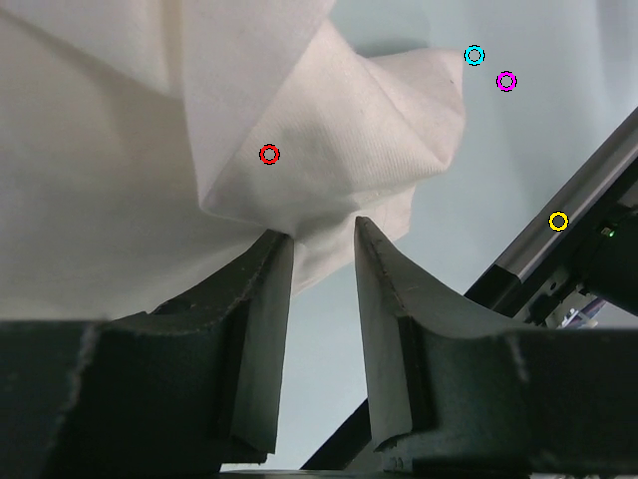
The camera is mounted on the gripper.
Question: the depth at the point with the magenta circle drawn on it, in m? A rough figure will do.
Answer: 0.20

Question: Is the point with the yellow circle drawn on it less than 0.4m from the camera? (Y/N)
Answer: Y

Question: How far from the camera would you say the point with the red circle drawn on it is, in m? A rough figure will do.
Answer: 0.11

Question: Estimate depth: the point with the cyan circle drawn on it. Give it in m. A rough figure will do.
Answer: 0.18

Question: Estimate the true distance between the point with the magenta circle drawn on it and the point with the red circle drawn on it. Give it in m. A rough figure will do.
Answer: 0.15

